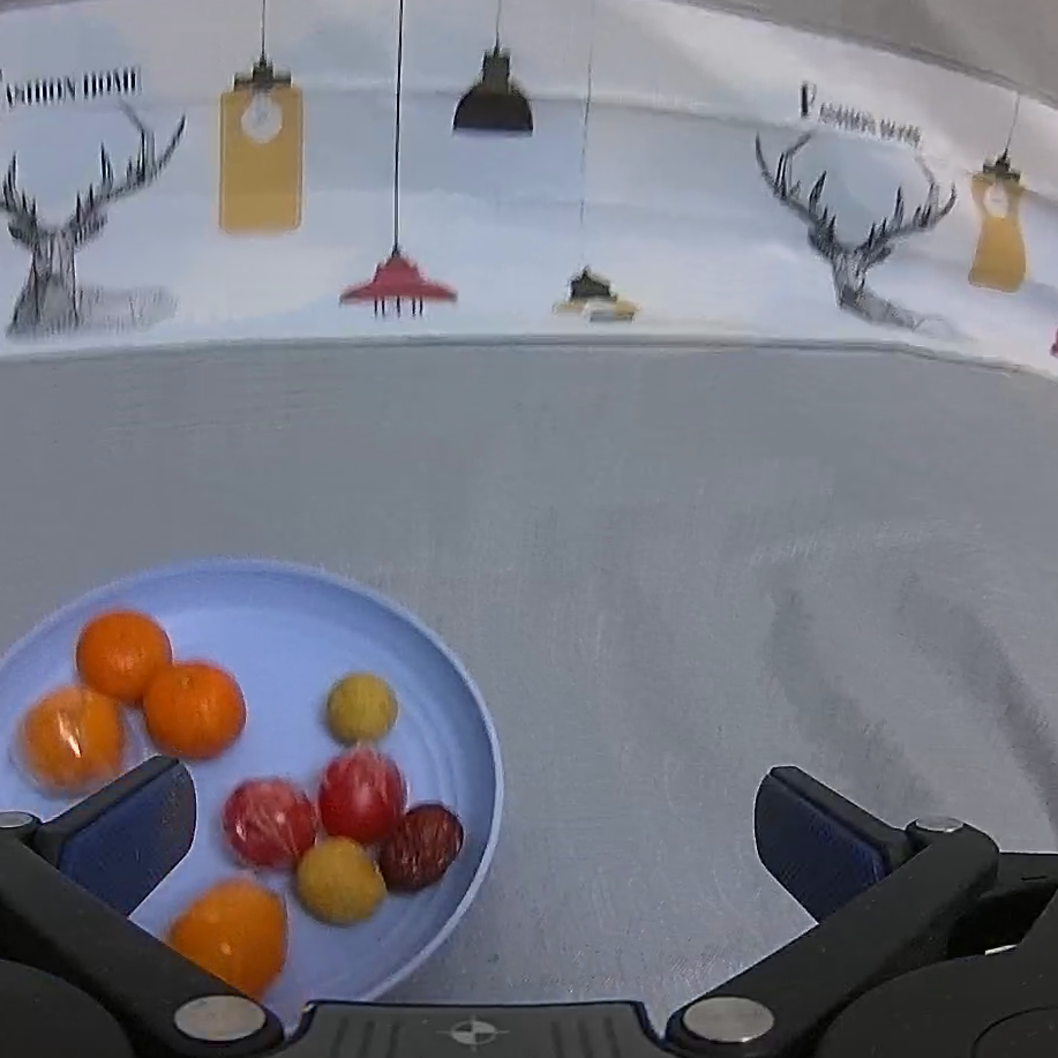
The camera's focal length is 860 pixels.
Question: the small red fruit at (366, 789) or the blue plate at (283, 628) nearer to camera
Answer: the small red fruit

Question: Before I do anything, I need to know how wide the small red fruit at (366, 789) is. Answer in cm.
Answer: ~3 centimeters

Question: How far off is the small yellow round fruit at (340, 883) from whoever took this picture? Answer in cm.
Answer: ~25 centimeters

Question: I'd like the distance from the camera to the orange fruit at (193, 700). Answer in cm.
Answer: ~29 centimeters

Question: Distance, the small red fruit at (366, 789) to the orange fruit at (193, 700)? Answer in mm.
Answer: ~70 millimeters

